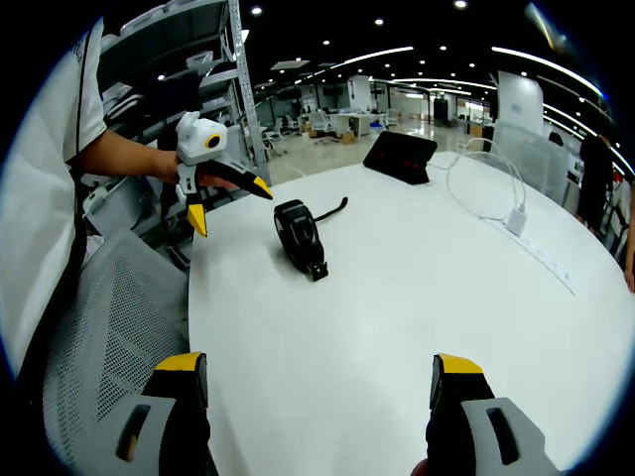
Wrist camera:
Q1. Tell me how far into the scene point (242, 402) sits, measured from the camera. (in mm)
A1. approximately 162 millimetres

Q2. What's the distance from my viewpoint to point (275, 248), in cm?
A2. approximately 34.8 centimetres

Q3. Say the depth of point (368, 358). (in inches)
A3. approximately 7.5 inches

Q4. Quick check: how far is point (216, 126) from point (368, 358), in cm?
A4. approximately 36.8 centimetres

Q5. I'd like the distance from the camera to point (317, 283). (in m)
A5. approximately 0.278 metres

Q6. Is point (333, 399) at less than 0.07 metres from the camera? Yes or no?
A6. no

